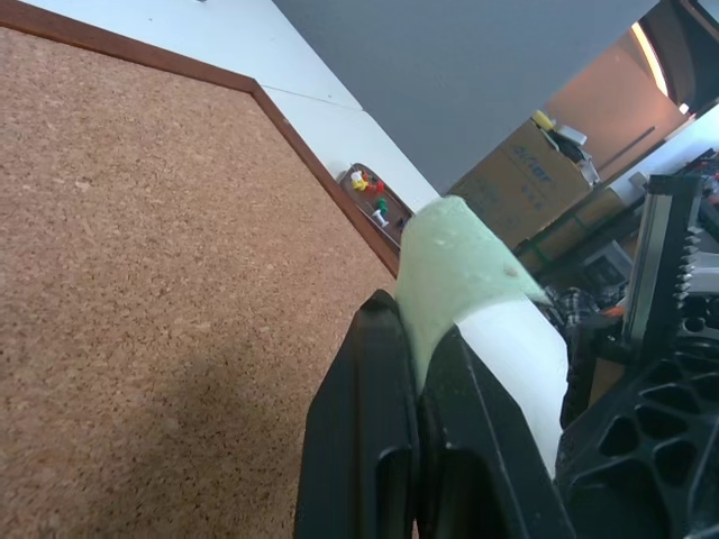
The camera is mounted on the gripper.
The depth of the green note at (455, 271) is 0.082 metres.
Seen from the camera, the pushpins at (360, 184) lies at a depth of 0.347 metres.
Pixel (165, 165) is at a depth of 0.184 metres.
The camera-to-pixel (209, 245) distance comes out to 0.173 metres.
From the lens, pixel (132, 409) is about 0.112 metres away.
